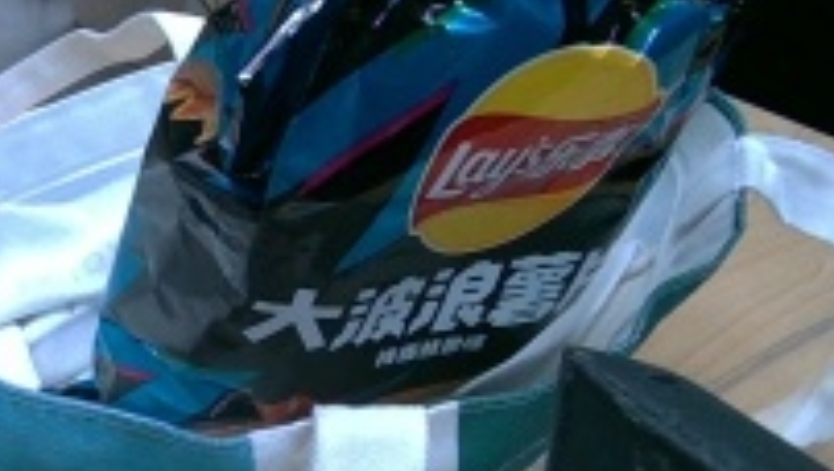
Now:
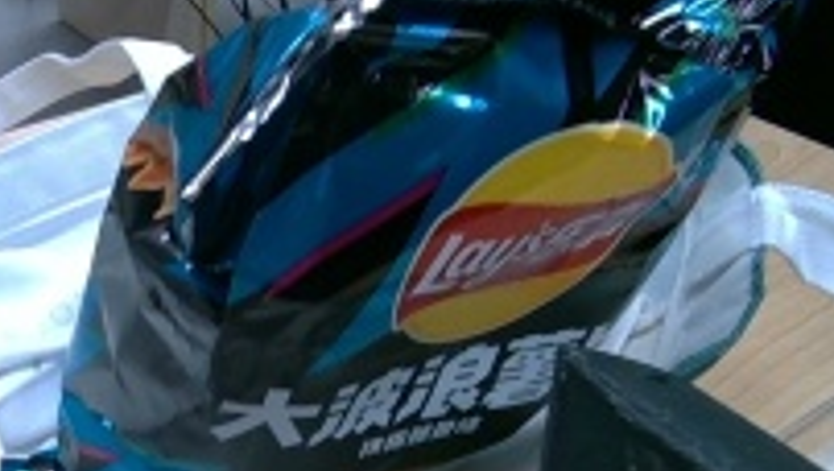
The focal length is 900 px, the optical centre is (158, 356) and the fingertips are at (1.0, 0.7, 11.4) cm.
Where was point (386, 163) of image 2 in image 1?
[405, 75]
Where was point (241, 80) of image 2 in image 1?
out of view
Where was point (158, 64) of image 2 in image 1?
[187, 33]
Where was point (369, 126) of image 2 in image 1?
[391, 42]
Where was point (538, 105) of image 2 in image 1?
[539, 27]
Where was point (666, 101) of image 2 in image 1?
[652, 30]
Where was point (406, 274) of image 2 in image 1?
[421, 178]
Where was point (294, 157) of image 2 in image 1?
[326, 70]
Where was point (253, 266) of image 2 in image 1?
[289, 166]
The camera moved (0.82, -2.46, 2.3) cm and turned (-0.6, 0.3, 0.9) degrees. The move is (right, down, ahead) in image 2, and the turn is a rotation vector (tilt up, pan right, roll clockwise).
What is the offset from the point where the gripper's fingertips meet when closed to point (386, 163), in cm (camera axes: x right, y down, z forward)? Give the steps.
Same point in image 1: (405, 75)
Lens distortion: small
Without the rotation = (405, 75) rotated by (0.6, -0.3, -0.9) degrees = (396, 61)
Shift in y = 61 - 163 = -102 px
Pixels from centre = 61 - 356 = -295 px
Depth = (focal length * move down - pixels from centre * move ahead) / shift = (900 * (-2.46) - (-295) * 2.3) / (-102) = (-2214 - (-678.5)) / (-102) = -1535.5 / (-102) = 15.1 cm
Right of the camera = (x - centre x) * depth / focal length = (386 - 158) * 15.1 / 900 = 3.8 cm
Down from the camera = (y - centre y) * depth / focal length = (163 - 356) * 15.1 / 900 = -3.2 cm
Offset = (right, down, depth) - fingertips = (3.8, -3.2, 15.1) - (1.0, 0.7, 11.4) = (2.8, -3.9, 3.7) cm
Is that point where the fingertips would close? no
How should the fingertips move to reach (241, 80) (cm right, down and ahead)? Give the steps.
Same point in image 1: out of view, so can't triangulate
Estimated depth: about 15.9 cm
Right of the camera = (x - centre x) * depth / focal length = (241 - 158) * 15.9 / 900 = 1.5 cm
Down from the camera = (y - centre y) * depth / focal length = (80 - 356) * 15.9 / 900 = -4.9 cm
Offset = (right, down, depth) - fingertips = (1.5, -4.9, 15.9) - (1.0, 0.7, 11.4) = (0.5, -5.6, 4.5) cm
Is that point where the fingertips would close? no
